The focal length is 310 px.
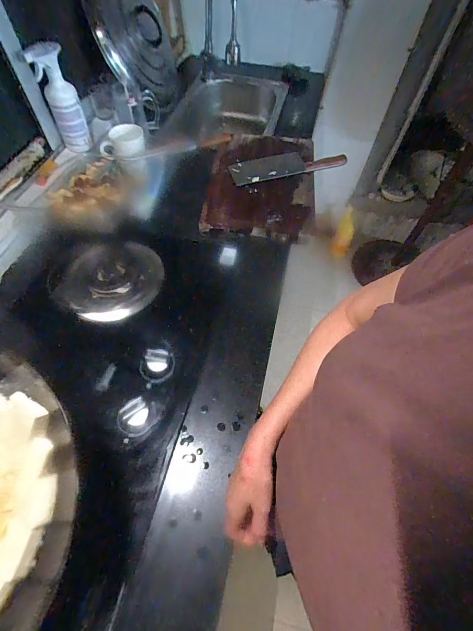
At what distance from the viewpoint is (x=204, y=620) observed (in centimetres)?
41.3

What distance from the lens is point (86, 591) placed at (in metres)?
0.399

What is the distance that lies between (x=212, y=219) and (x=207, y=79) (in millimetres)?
650

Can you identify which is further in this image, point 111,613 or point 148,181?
point 148,181

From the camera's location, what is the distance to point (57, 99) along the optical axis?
724 millimetres

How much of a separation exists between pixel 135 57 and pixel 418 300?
0.999 metres

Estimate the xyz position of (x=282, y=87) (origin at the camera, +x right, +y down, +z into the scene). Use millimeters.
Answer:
(170, -835, 1147)

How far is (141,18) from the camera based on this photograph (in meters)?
0.822

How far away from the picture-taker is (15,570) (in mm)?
325

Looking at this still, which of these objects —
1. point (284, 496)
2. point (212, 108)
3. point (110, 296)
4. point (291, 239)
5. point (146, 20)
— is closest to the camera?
point (284, 496)

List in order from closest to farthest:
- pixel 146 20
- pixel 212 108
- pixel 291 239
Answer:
pixel 291 239 < pixel 146 20 < pixel 212 108

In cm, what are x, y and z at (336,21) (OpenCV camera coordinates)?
(31.1, -91.8, 97.8)

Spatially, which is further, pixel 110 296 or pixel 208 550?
pixel 110 296

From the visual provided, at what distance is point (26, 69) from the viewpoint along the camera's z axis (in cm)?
67.1

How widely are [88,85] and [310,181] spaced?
63.8 cm

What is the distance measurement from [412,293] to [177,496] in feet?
1.401

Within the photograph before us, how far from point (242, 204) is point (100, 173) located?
36.2 cm

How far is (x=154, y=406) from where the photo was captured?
0.528 meters

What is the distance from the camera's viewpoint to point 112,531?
434mm

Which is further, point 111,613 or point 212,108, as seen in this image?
point 212,108

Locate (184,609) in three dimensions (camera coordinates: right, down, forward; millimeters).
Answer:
(-69, 391, 416)

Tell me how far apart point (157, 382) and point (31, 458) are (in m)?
0.208

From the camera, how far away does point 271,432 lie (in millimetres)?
388
